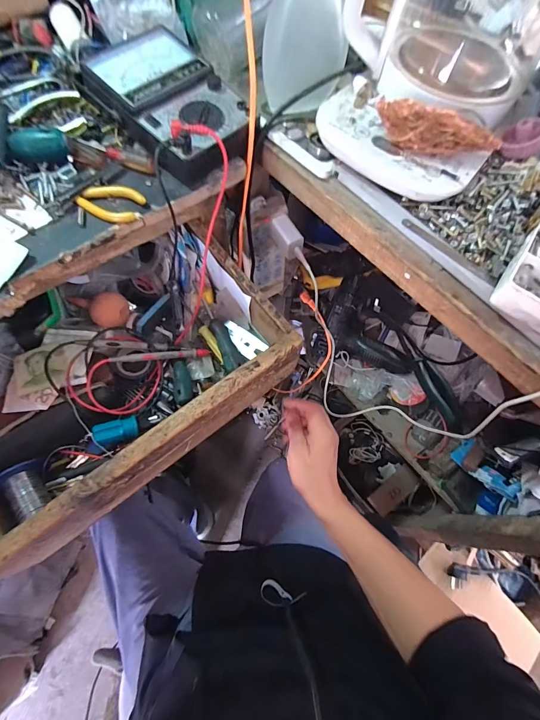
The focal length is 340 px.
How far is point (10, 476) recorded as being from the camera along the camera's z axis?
36.4 centimetres

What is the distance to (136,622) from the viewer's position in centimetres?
45.3

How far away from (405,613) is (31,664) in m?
0.932

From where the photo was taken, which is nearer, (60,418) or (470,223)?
(470,223)

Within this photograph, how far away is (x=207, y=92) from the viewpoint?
0.360m

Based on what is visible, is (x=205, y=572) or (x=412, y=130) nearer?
(x=412, y=130)

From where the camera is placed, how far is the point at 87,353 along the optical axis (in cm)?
42.7

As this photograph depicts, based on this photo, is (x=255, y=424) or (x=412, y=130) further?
(x=255, y=424)

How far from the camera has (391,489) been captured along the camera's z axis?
0.783 m

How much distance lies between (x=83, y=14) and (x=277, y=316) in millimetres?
438

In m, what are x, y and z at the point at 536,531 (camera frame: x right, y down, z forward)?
(0.330, 0.213, 0.417)

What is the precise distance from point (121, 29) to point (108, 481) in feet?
1.719

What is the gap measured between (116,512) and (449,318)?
53.9cm

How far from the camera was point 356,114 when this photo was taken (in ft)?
1.139

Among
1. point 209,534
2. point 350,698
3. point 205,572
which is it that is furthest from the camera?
point 209,534

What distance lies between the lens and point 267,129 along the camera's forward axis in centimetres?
37.6

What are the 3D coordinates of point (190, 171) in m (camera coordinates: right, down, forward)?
(-0.085, -0.203, 0.361)

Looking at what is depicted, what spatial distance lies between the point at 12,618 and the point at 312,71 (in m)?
1.208

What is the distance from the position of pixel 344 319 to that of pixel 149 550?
1.704 feet

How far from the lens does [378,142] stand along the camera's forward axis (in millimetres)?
333

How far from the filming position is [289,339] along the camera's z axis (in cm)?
39.0

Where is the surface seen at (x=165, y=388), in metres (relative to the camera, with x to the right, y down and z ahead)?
(-0.140, 0.039, 0.450)

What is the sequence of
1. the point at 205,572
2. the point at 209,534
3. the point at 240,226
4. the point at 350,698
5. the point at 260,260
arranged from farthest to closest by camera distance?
the point at 209,534, the point at 260,260, the point at 205,572, the point at 240,226, the point at 350,698
